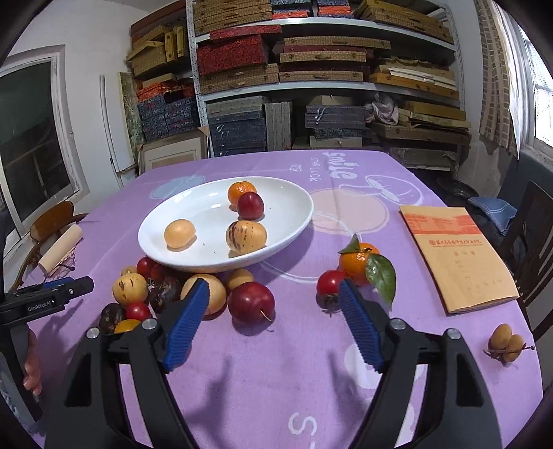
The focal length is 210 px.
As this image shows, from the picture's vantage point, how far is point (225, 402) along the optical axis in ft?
0.394

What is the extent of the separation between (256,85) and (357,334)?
144.3cm

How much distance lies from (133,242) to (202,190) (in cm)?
16.7

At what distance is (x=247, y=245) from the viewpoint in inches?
8.83

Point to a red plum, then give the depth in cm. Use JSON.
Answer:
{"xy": [251, 302], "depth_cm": 16.8}

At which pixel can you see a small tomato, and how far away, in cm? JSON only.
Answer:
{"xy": [330, 283], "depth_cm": 18.4}

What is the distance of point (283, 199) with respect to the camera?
35.5 centimetres

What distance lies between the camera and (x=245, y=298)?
6.70 inches

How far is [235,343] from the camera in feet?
0.552

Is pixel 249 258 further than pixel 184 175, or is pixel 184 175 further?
pixel 184 175

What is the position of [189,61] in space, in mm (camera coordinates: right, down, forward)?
(-673, -1351, 1224)

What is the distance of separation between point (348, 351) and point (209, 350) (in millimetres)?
123

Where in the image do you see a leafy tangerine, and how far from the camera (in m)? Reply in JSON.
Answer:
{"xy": [359, 264], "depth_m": 0.189}

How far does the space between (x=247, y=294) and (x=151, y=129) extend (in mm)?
1836

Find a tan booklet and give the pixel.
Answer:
[456, 259]

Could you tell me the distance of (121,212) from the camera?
0.448m

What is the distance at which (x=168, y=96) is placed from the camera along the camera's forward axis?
1.338m

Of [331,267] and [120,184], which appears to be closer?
[331,267]

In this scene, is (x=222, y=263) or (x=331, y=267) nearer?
(x=222, y=263)

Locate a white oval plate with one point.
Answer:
(162,225)

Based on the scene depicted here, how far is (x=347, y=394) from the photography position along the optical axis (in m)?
0.117

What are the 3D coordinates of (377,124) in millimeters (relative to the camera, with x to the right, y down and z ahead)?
(696, -688, 1162)
